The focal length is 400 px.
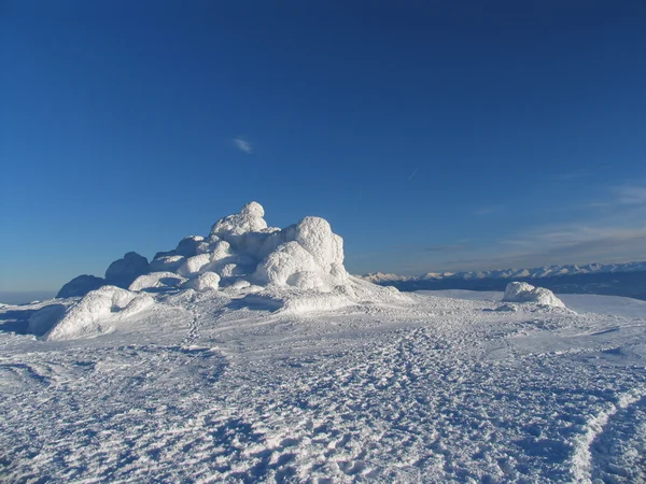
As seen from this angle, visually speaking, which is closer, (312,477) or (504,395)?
(312,477)

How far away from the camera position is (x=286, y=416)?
6809mm

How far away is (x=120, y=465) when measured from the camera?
530 centimetres

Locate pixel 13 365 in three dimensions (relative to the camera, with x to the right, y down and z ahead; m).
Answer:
(-8.89, 3.54, 11.47)

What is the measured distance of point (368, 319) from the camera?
16281mm

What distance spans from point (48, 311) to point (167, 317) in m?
5.52

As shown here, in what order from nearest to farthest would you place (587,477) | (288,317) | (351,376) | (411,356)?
(587,477) → (351,376) → (411,356) → (288,317)

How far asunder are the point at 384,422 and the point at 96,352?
9931 mm

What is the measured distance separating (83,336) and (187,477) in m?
12.3

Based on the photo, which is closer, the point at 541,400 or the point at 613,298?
the point at 541,400

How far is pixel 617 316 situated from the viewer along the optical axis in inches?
748

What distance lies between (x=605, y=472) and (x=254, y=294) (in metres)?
15.3

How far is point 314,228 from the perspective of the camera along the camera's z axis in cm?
2519

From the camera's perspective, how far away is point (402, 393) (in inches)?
315

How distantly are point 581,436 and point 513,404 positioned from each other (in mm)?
1400

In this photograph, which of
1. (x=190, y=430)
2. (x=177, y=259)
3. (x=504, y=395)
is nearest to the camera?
(x=190, y=430)

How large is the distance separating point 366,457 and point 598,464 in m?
2.98

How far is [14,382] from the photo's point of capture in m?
9.70

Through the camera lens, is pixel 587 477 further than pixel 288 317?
No

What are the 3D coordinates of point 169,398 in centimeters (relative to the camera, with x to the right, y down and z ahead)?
(-305, 311, 793)

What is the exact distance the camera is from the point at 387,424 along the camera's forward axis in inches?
255

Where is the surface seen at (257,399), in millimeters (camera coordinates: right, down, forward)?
(-1263, 3057, 7738)

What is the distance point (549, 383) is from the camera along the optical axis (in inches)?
331
